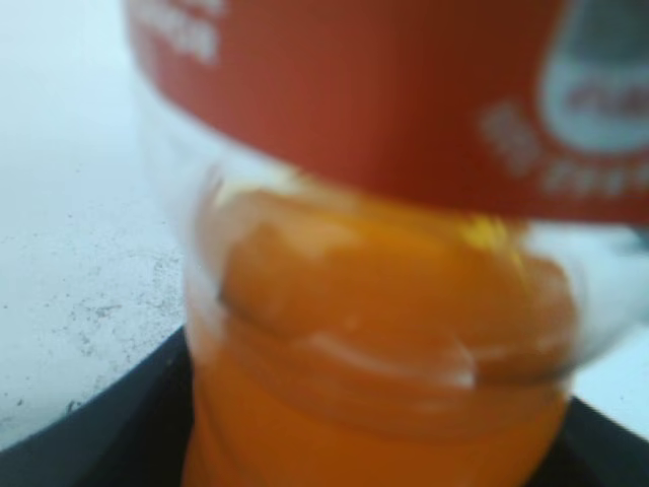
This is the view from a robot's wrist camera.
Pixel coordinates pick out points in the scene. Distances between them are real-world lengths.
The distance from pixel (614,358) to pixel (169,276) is 0.134 m.
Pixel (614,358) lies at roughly 0.149 m from the camera.
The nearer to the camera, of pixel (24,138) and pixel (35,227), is pixel (35,227).
